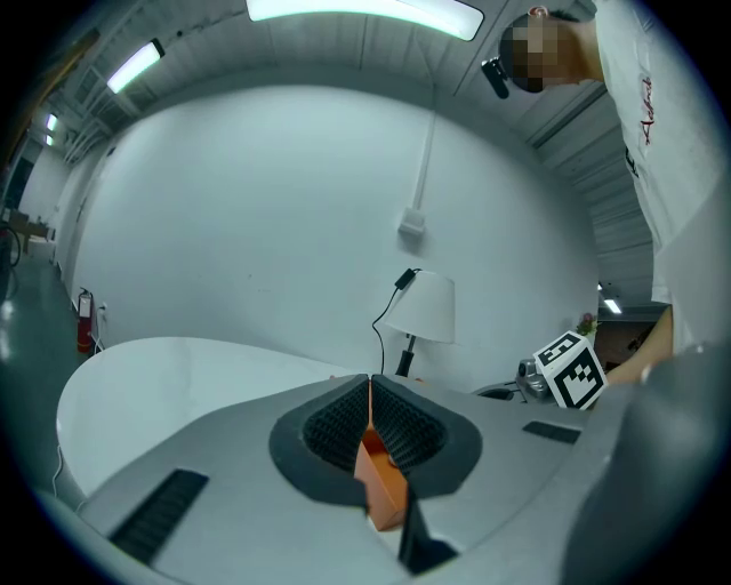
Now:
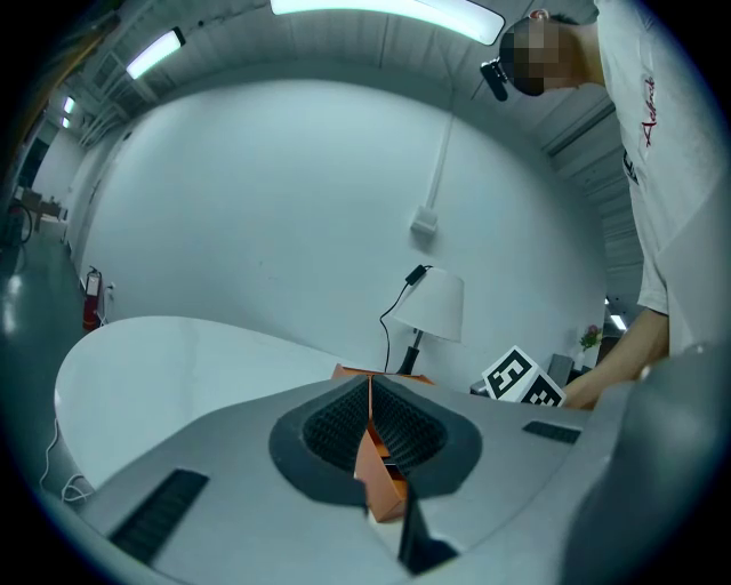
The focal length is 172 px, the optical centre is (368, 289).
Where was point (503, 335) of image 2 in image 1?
[498, 332]
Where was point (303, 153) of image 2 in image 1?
[286, 161]
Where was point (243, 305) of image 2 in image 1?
[235, 319]
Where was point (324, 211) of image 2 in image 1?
[310, 219]
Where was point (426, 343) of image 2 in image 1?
[421, 345]
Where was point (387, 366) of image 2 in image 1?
[383, 370]
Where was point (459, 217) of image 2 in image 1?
[447, 216]
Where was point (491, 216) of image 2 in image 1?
[479, 213]
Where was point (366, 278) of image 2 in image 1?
[355, 284]
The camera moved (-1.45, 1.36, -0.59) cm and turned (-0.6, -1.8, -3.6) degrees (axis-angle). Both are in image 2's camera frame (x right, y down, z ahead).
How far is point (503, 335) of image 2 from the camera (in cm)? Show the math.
Same point in image 1: (498, 332)
Lens distortion: too large to triangulate
Depth by eye ≈ 64.9 cm
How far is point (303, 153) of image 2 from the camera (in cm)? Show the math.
Same point in image 1: (286, 161)
Lens distortion: too large to triangulate
Depth by eye ≈ 62.0 cm
